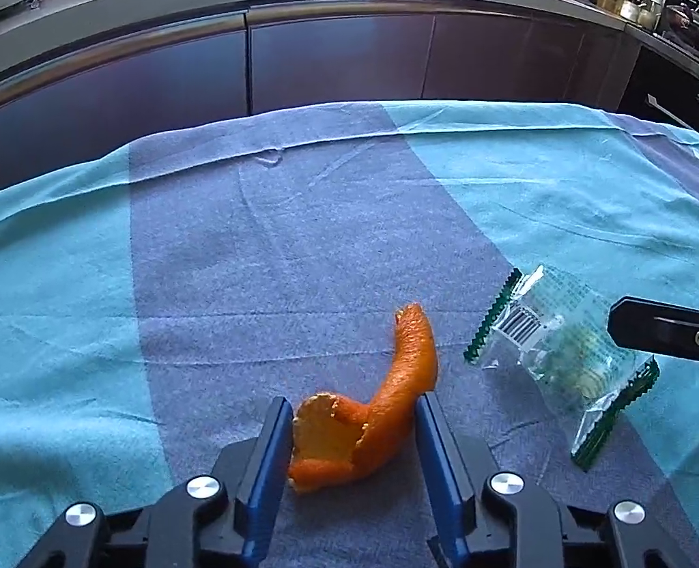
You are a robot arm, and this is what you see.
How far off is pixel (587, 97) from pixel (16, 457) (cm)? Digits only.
159.9

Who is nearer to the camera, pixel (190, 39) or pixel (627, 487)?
pixel (627, 487)

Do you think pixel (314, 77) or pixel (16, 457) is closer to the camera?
pixel (16, 457)

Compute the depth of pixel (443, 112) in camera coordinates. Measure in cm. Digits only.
28.8

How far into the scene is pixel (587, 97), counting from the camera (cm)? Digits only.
118.6

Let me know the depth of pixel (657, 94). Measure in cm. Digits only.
107.5

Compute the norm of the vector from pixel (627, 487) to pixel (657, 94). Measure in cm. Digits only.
156.0

